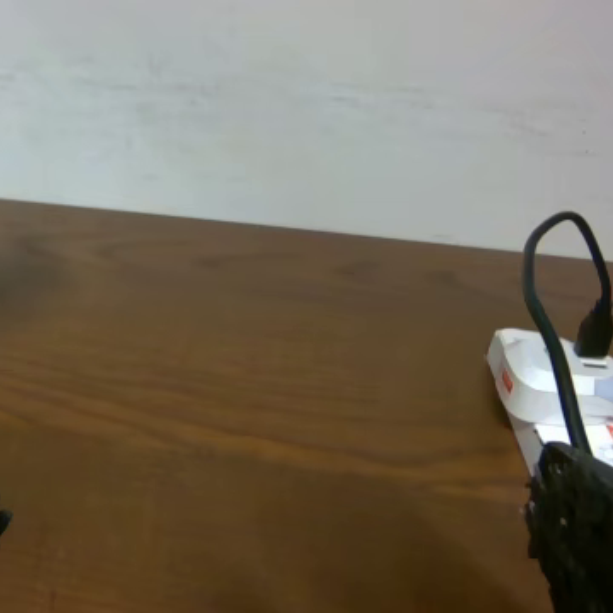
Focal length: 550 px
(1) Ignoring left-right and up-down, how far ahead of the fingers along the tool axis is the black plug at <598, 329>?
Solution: 8.7 inches.
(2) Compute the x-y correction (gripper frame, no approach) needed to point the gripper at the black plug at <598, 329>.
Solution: 8.3 inches to the right, 3.1 inches down.
